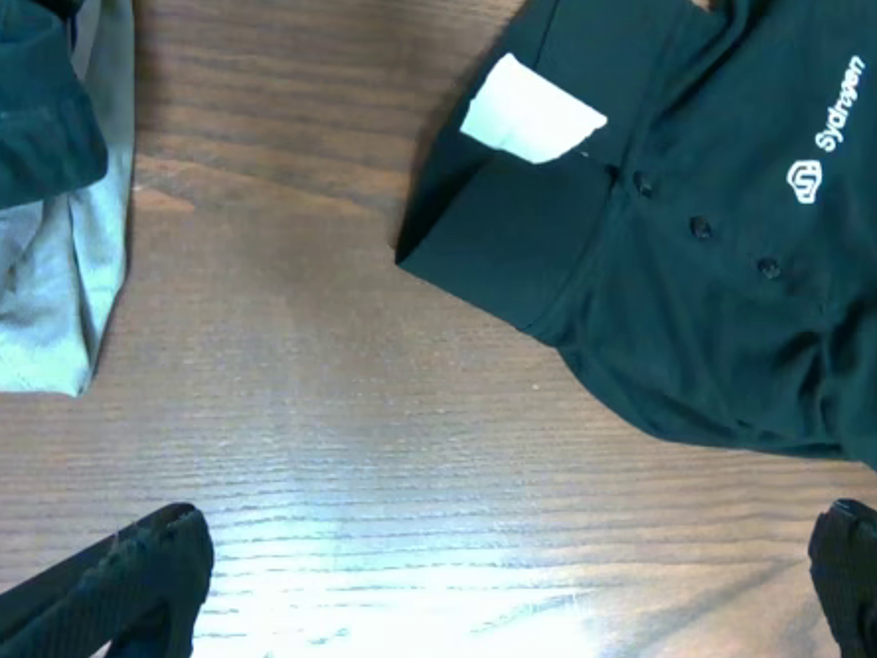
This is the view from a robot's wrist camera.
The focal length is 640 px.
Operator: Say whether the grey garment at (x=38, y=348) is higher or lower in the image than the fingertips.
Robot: higher
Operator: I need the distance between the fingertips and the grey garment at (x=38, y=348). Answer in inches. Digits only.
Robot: 8.7
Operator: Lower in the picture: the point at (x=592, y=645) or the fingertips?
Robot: the point at (x=592, y=645)
